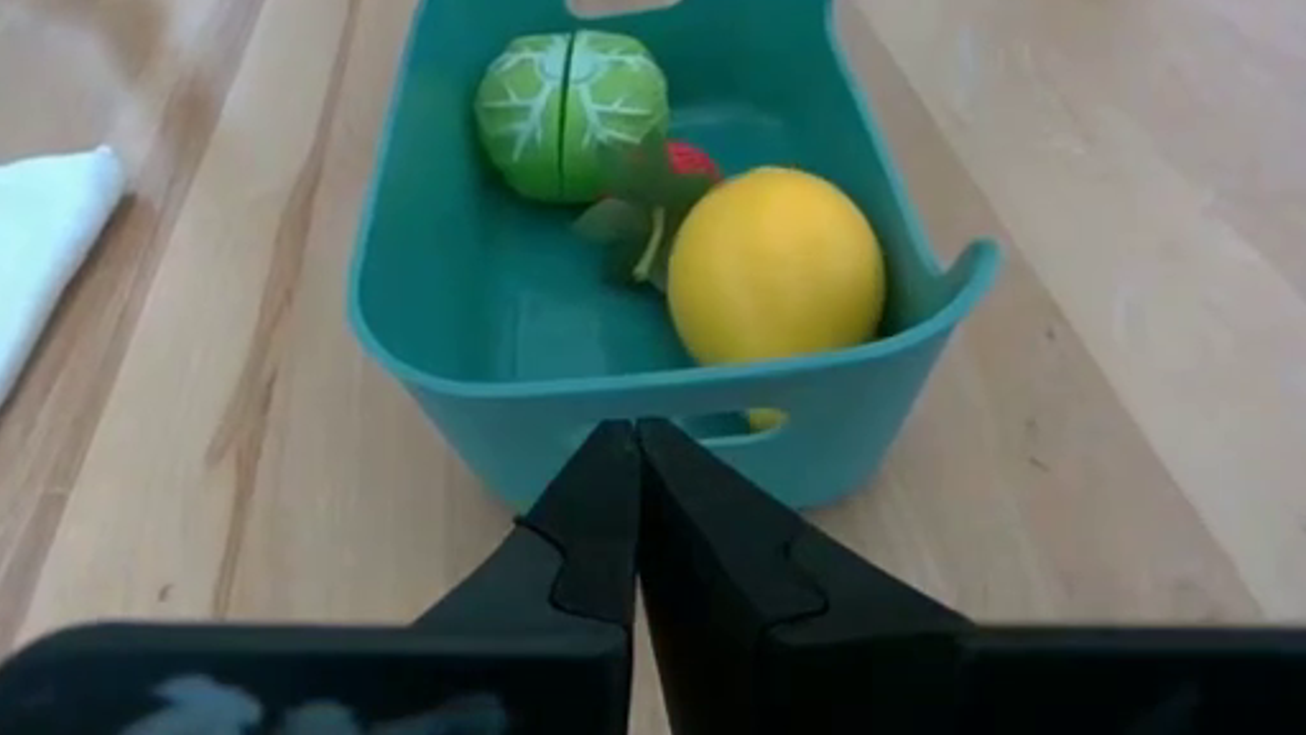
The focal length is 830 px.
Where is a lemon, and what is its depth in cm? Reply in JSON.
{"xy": [776, 292], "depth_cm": 15.6}
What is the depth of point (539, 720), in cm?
3.6
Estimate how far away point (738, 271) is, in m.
0.159
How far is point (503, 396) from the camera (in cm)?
12.2
